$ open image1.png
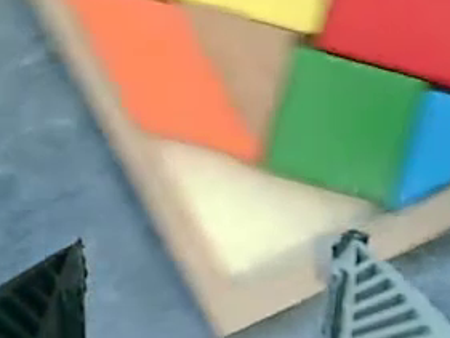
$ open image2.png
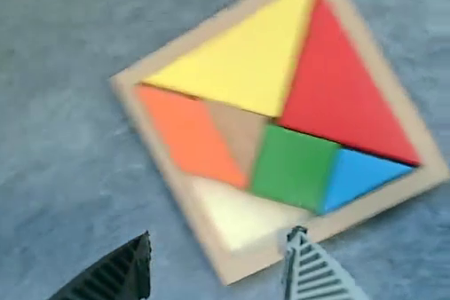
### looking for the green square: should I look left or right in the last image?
right

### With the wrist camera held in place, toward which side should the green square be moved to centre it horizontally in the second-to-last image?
left

